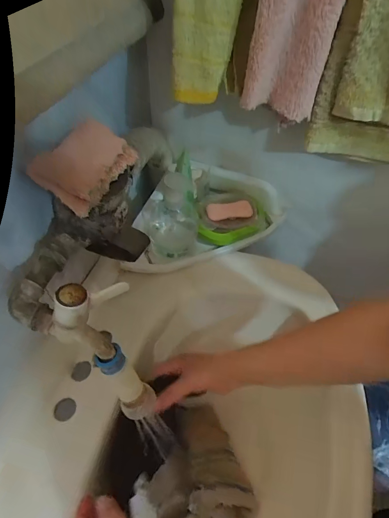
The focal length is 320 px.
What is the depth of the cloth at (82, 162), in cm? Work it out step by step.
Opposite edges: (111, 130), (54, 195)
Physical size ≈ 9.0 cm
Apparent size = sqrt((111 - 54)^2 + (195 - 130)^2) = 86 px
Distance = focal length * physical size / apparent size = 320 * 9.0 / 86 = 33.5 cm
